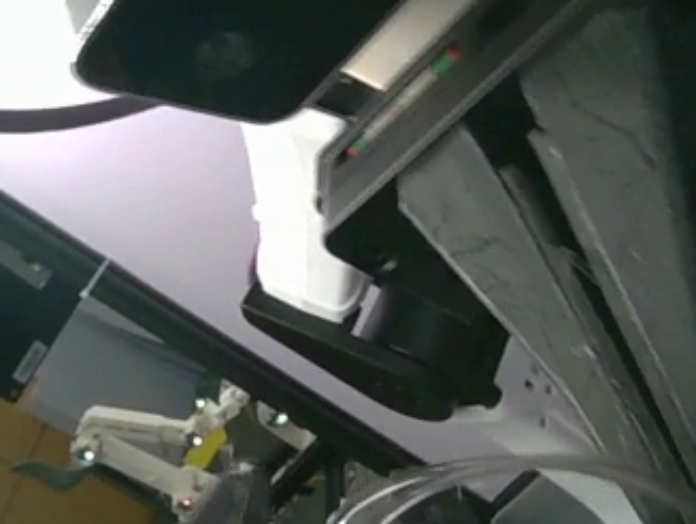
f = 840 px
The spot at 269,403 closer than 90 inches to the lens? yes
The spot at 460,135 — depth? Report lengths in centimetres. 12.9 centimetres
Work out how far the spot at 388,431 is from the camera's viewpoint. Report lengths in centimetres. 93.2 centimetres
